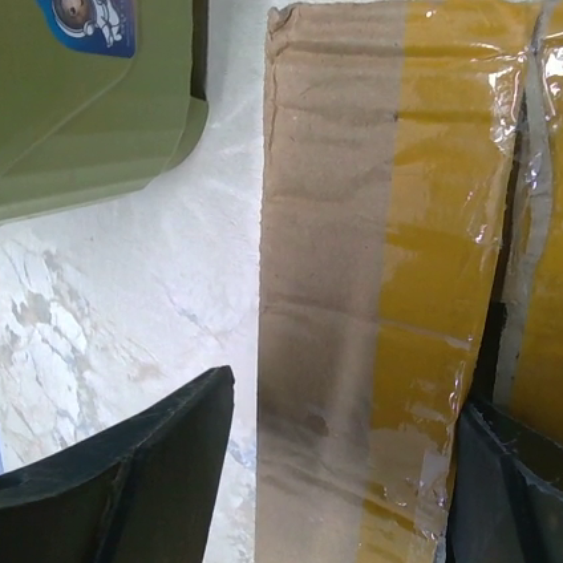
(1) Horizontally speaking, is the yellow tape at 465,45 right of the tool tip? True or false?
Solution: true
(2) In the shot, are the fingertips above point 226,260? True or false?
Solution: false
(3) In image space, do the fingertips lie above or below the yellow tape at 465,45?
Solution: below
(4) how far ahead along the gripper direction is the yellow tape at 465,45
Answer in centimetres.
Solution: 2.8 cm
